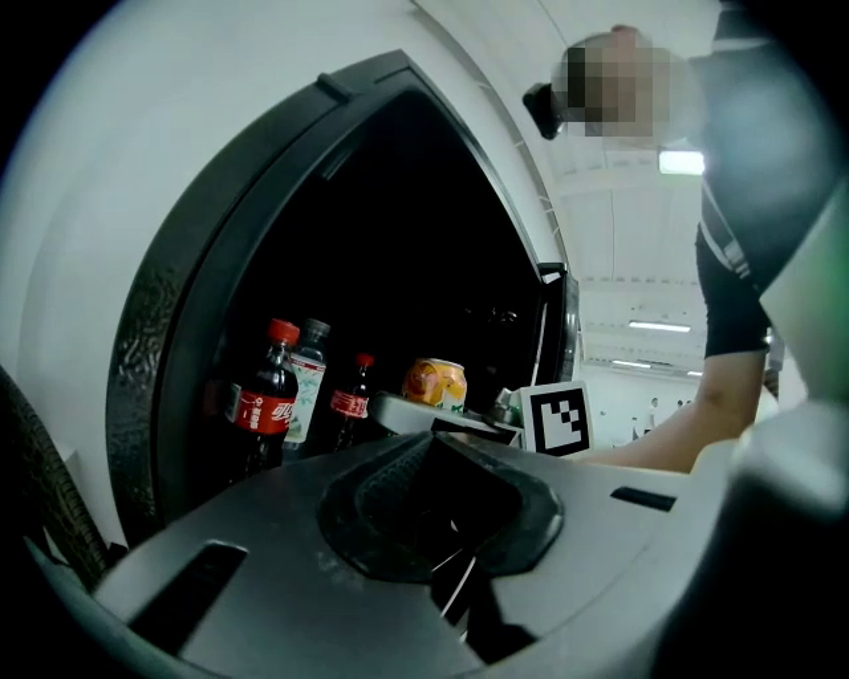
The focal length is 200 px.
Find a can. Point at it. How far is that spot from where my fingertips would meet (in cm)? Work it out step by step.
Where the fingertips would meet: pixel (441, 429), depth ~ 11.0 cm
Can: pixel (434, 382), depth ~ 16.9 cm
Forward = object depth - fingertip depth = 16.9 - 11.0 = 5.9 cm
Right of the fingertips ~ -0.2 cm
Down from the fingertips ~ -1.5 cm
Total distance = sqrt(forward**2 + right**2 + down**2) = sqrt(5.9**2 + (-0.2)**2 + (-1.5)**2) = 6.1 cm
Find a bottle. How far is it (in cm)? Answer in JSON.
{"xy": [258, 411], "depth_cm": 12.2}
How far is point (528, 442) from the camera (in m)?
0.128
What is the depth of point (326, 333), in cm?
25.9
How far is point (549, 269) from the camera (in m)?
0.293
